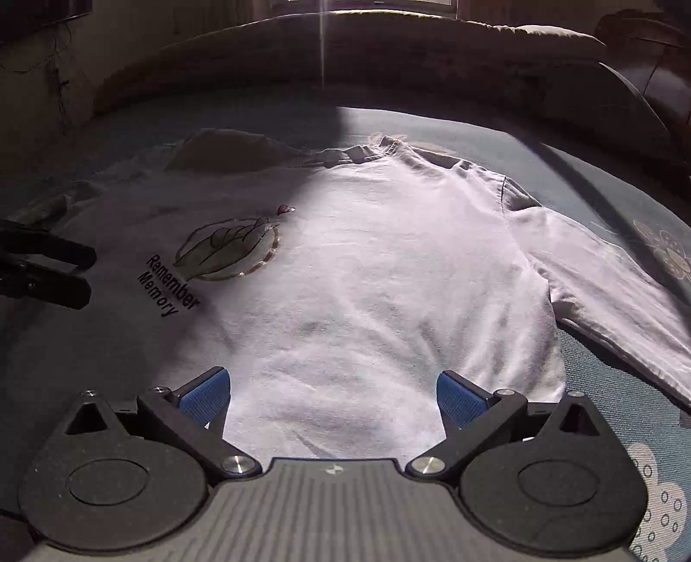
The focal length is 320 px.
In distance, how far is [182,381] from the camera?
0.150 meters

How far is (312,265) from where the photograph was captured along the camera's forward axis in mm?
208

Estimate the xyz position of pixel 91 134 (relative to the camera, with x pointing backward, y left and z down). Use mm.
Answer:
(-622, 677, -455)

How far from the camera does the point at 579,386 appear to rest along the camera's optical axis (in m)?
0.141

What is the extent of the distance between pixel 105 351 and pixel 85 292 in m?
0.039

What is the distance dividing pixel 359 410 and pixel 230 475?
0.301 ft

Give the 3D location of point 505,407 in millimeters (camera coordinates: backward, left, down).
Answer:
(-72, -45, 29)

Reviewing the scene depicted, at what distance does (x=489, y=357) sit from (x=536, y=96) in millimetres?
796

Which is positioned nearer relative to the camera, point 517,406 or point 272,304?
point 517,406

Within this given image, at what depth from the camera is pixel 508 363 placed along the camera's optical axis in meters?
0.153

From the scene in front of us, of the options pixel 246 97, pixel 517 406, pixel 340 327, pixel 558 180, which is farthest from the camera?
pixel 246 97

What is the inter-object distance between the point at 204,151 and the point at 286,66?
23.73 inches

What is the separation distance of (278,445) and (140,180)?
13.86 inches

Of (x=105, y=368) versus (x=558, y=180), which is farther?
(x=558, y=180)

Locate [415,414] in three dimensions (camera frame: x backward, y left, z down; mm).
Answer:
(-137, -37, 53)

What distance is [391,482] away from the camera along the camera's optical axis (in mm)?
51

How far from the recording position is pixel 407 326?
0.172 metres

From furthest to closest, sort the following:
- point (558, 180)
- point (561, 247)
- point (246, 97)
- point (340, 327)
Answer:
point (246, 97) > point (558, 180) > point (561, 247) > point (340, 327)

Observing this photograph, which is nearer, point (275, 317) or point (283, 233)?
point (275, 317)

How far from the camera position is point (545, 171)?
0.336 metres

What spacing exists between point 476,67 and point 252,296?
32.36 inches

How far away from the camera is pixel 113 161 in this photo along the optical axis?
15.72 inches

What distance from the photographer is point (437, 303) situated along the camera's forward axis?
183 millimetres
